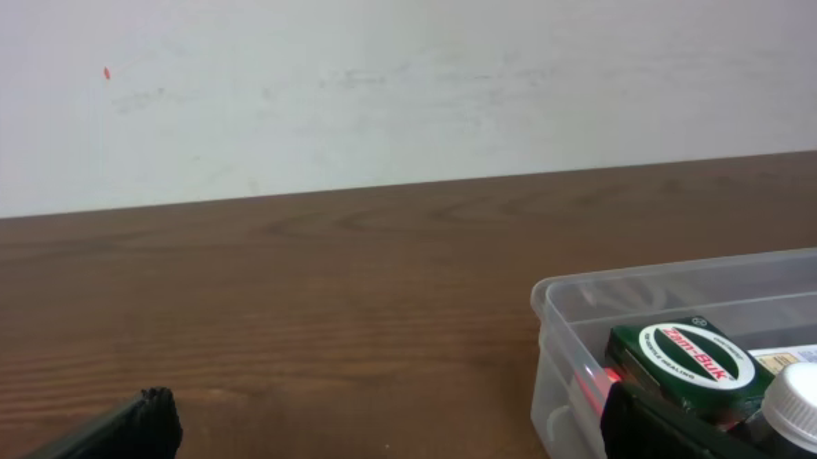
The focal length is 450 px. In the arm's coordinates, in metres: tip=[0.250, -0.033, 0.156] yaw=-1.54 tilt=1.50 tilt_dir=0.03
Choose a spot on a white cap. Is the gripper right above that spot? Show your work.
White cap: pixel (791, 393)
Spot straight below the gripper: below the picture
Error right in the picture ≈ 0.151 m
Error up in the picture ≈ 0.048 m
Picture right, in the arm's axes = (cos(yaw), sin(yaw)) = (cos(-1.54), sin(-1.54)) = (0.031, -1.000)
Picture up, in the arm's axes = (-sin(yaw), cos(yaw)) = (1.000, 0.031)
Move = error right × picture right + error up × picture up = 0.151 × (0.031, -1.000) + 0.048 × (1.000, 0.031) = (0.053, -0.150) m
New position = tip + move = (0.250, -0.033) + (0.053, -0.150) = (0.303, -0.183) m
Length of the move = √(0.053² + (-0.150)²) = 0.159 m
Lined up (within 0.02 m)? 0.159 ≥ 0.02, so no
